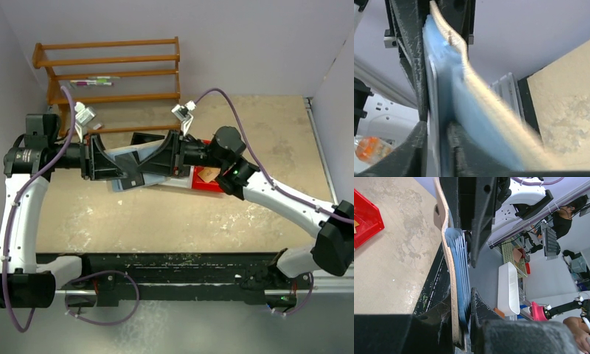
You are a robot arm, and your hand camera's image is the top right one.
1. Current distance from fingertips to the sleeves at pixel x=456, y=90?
3 cm
